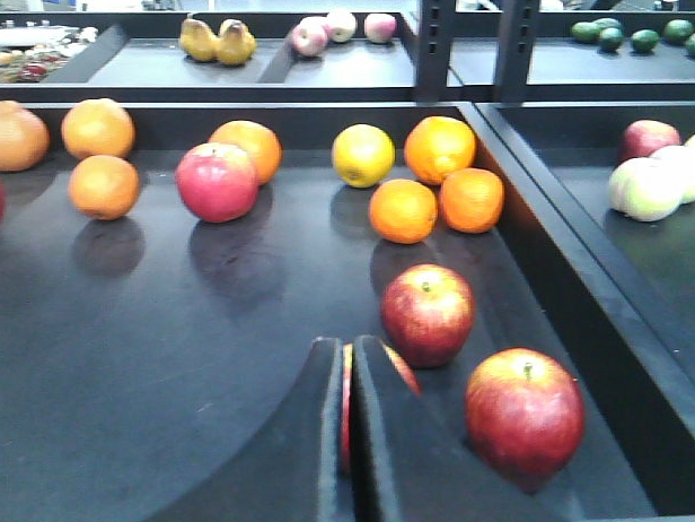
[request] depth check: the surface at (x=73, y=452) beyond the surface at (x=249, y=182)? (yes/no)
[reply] no
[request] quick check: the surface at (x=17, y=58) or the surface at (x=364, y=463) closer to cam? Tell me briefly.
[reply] The surface at (x=364, y=463), by the look of it.
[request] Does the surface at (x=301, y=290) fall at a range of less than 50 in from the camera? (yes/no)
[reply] yes
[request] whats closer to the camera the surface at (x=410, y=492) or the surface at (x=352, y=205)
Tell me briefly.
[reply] The surface at (x=410, y=492) is closer to the camera.
